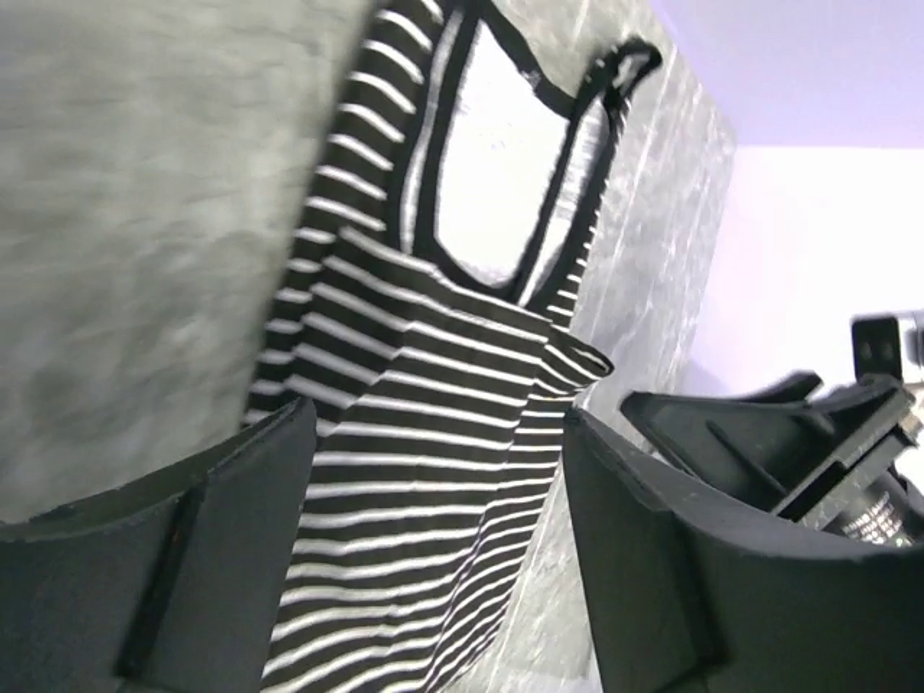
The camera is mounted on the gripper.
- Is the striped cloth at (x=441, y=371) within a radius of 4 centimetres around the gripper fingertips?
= no
